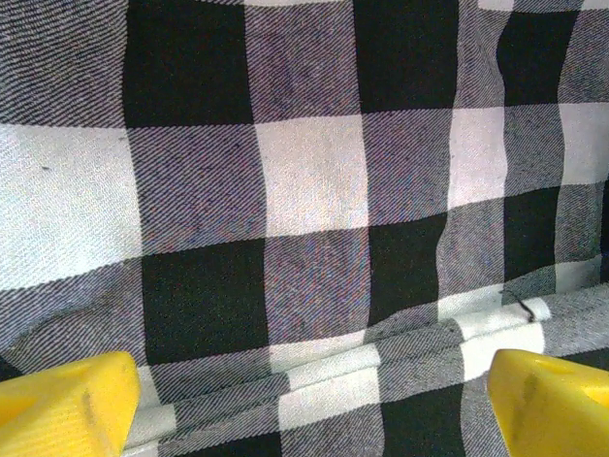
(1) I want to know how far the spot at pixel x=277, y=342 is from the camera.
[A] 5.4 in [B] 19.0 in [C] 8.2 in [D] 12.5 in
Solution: A
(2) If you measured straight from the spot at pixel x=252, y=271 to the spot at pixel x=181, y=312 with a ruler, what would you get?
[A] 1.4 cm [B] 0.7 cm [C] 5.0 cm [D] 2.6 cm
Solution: D
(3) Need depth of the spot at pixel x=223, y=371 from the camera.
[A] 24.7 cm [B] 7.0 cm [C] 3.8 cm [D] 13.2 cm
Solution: D
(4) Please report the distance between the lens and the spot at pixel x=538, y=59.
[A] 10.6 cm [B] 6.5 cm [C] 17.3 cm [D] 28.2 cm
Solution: C
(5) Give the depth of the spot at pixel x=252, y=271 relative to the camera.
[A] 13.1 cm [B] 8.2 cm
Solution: A
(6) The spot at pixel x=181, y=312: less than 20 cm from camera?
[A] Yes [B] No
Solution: A
